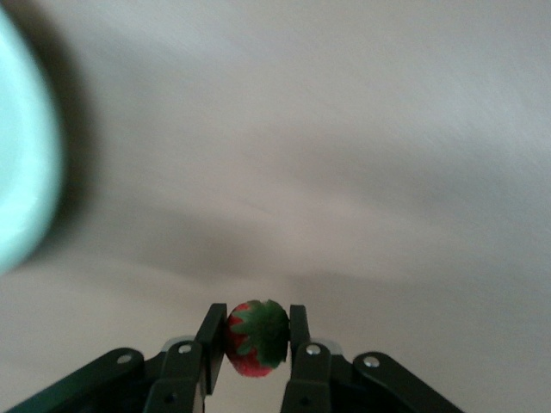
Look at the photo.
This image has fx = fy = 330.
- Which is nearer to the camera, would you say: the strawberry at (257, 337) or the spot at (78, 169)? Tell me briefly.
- The strawberry at (257, 337), it seems.
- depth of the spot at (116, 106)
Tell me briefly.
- That's 18.5 cm.
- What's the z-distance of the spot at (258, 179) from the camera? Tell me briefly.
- It's roughly 19.4 cm from the lens.
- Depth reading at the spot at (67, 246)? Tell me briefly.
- Somewhere near 21.5 cm.
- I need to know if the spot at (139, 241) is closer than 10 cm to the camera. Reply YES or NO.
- NO
